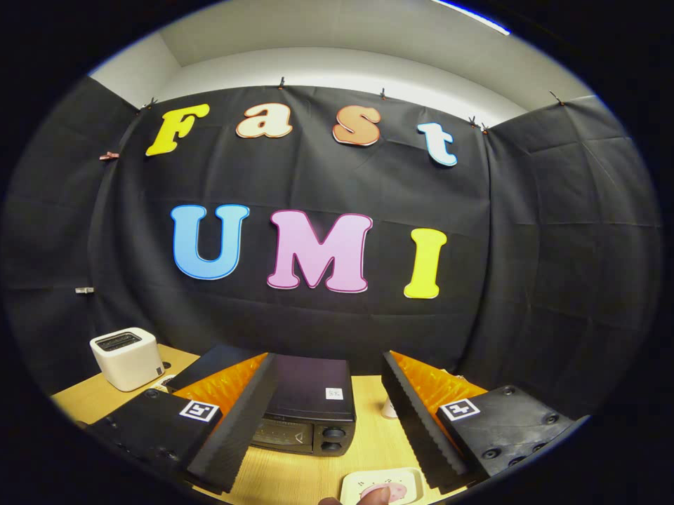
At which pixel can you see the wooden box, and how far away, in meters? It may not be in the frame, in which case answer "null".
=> null
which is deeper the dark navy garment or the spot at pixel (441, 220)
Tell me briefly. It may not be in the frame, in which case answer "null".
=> null
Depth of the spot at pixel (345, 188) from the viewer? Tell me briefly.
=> It's roughly 0.839 meters from the lens.
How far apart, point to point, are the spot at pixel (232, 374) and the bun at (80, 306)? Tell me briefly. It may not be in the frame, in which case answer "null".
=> null
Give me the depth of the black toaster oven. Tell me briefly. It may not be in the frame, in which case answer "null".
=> That's 0.272 meters.
